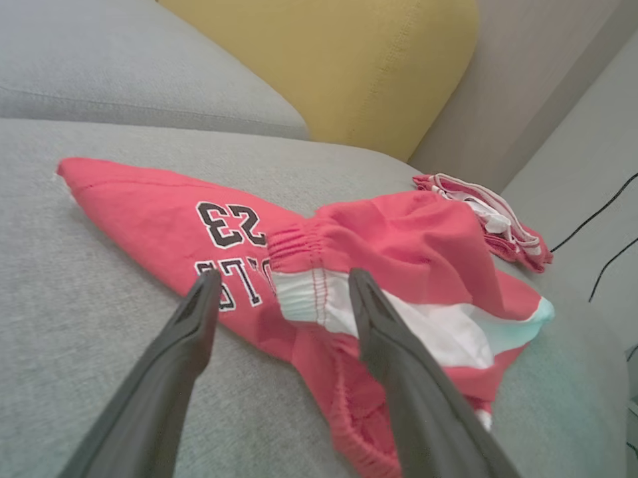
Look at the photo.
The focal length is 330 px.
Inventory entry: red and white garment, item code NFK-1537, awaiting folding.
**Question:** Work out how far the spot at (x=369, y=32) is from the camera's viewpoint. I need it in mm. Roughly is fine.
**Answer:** Approx. 639 mm

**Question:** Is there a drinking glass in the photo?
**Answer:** No, there is no drinking glass in view.

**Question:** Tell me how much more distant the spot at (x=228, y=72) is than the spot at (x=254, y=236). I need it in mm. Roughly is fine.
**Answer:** Approx. 463 mm

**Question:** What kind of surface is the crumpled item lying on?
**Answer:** It is lying on a grey, padded surface that looks like a sofa seat.

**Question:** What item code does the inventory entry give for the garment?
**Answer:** The item code given is NFK-1537.

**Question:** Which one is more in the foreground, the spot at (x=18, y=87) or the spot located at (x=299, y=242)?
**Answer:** The spot located at (x=299, y=242)

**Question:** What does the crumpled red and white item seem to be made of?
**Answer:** It seems to be made of soft fabric.

